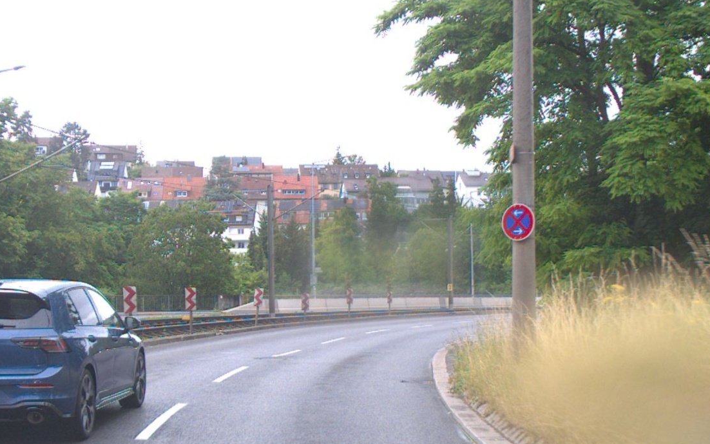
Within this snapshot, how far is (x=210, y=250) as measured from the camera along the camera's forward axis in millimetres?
70119

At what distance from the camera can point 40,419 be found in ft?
27.5

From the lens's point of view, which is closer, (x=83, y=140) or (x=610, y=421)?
(x=610, y=421)

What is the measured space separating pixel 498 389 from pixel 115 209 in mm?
67370

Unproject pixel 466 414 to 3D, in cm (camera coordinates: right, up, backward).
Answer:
(124, -205, -1159)

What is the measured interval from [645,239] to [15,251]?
35.9 metres

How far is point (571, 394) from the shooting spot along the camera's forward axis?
8322 millimetres

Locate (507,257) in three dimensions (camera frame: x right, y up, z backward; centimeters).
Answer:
(378, -86, -2614)

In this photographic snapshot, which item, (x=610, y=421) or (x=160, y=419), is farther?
(x=160, y=419)

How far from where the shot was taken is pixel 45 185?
6053cm

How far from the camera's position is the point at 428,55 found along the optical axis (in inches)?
1020

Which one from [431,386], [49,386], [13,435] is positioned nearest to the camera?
[49,386]

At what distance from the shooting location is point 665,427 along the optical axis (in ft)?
22.1

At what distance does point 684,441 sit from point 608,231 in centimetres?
1917

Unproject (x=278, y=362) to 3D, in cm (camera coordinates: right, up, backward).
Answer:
(-148, -258, -1991)

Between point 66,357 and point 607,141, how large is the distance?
68.6ft

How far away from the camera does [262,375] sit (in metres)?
16.8

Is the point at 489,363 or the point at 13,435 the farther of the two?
the point at 489,363

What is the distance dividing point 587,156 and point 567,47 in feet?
8.60

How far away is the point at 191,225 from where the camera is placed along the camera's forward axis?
224 feet

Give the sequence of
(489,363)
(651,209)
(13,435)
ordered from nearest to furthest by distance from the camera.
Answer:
1. (13,435)
2. (489,363)
3. (651,209)

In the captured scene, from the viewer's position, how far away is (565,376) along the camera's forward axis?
894cm

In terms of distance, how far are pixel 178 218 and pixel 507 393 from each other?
57.2 m
